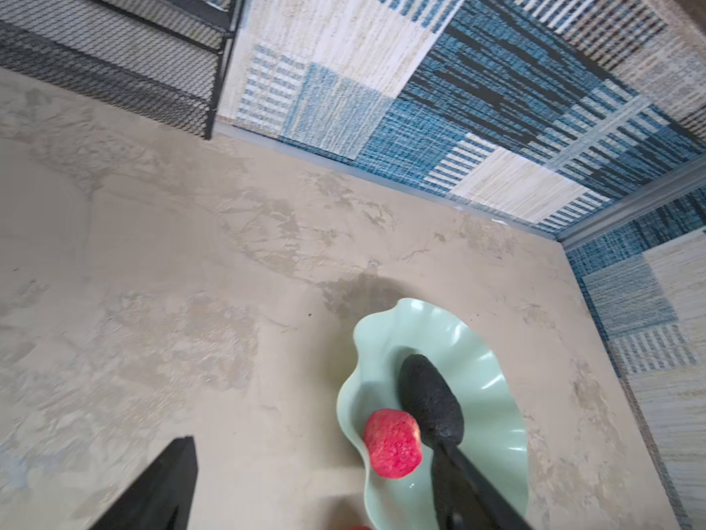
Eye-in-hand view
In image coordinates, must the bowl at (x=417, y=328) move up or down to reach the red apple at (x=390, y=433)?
down
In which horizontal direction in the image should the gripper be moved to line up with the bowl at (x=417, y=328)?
right
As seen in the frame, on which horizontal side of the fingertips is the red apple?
right
